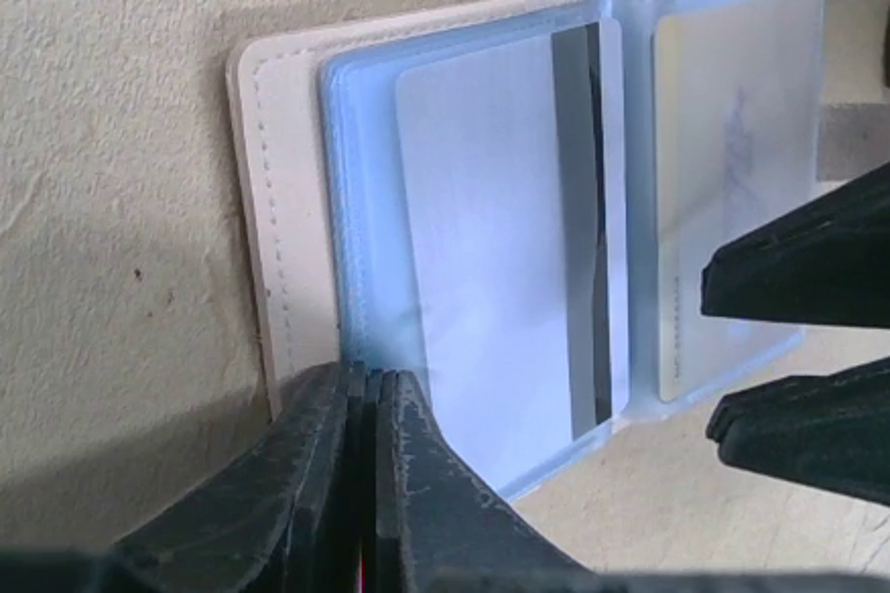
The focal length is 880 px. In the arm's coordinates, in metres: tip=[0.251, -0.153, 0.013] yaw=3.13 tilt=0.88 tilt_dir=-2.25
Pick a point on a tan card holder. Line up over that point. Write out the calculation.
Tan card holder: pixel (252, 216)
Spot straight below the gripper: (337, 370)
Gap right in the picture ≈ -0.018 m
Gap up in the picture ≈ 0.030 m
Picture right, in the arm's axes = (cos(yaw), sin(yaw)) = (cos(3.13), sin(3.13)) = (-1.000, 0.012)
Picture up, in the arm's axes = (-sin(yaw), cos(yaw)) = (-0.012, -1.000)
Move = gap right × picture right + gap up × picture up = -0.018 × (-1.000, 0.012) + 0.030 × (-0.012, -1.000) = (0.018, -0.030) m
Goal = tip + move = (0.251, -0.153) + (0.018, -0.030) = (0.269, -0.183) m
Length of the move = √(0.018² + (-0.030)²) = 0.035 m
Lined up before the move (within 0.02 m)? 0.035 ≥ 0.02, so no
